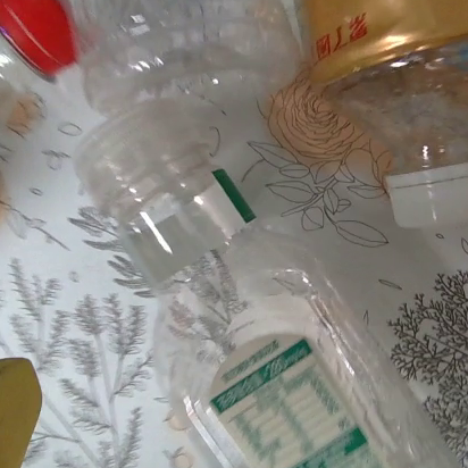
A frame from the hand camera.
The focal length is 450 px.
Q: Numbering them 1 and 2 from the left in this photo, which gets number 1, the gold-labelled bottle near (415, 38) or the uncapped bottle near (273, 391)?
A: The uncapped bottle
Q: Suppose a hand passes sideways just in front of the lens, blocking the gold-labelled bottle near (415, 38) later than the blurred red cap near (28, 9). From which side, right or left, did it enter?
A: Left
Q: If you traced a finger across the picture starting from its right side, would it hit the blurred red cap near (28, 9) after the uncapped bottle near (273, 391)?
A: Yes
